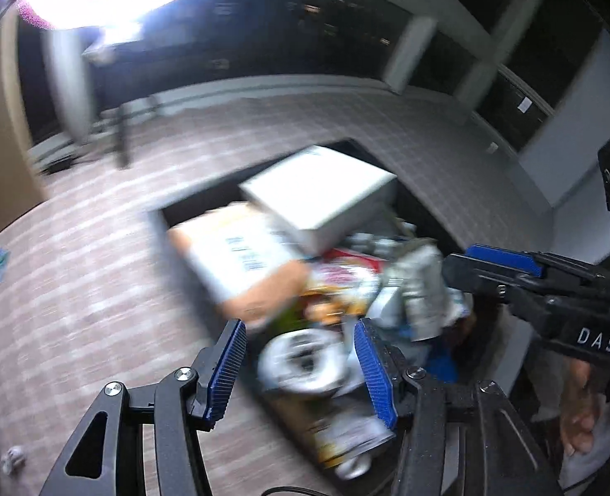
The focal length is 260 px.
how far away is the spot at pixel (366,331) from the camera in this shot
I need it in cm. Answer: 10.4 cm
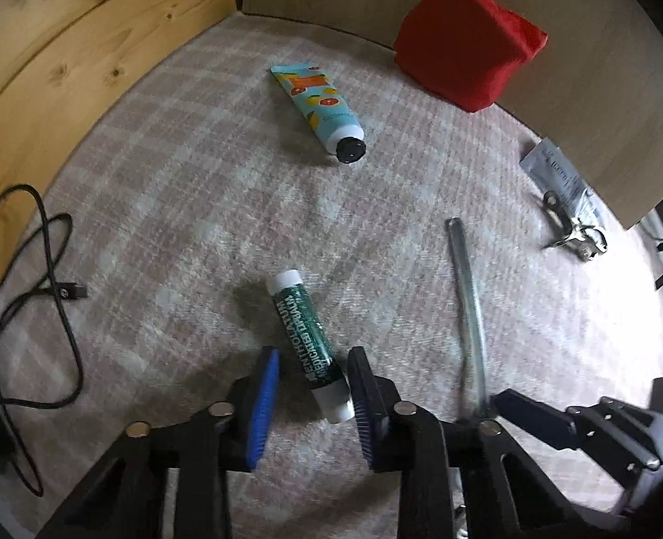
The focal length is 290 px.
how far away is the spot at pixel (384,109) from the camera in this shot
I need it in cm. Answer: 16.8 cm
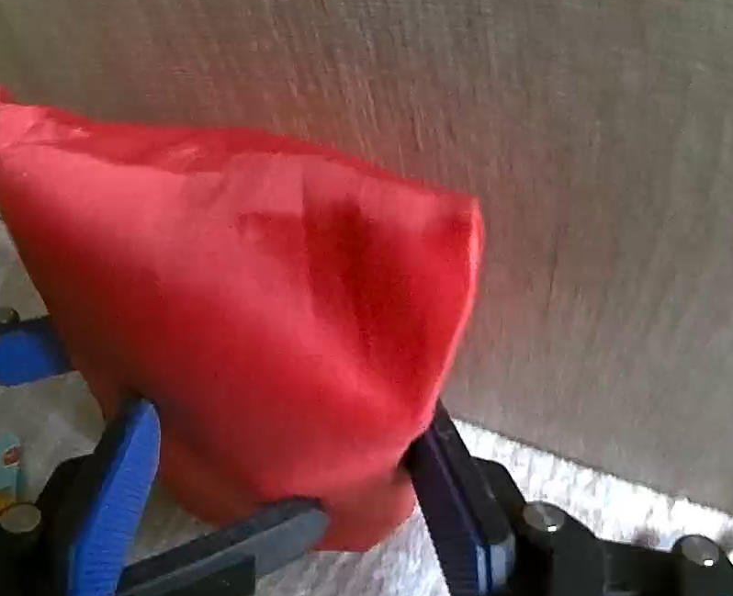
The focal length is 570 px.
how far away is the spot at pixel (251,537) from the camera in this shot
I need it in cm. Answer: 9.0 cm
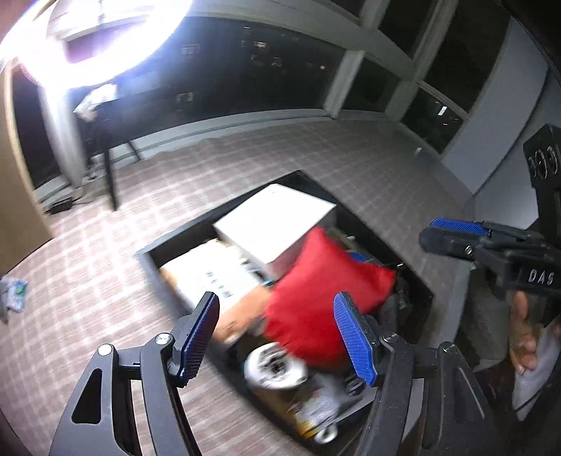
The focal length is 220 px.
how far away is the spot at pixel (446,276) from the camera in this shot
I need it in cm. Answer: 38.7 cm
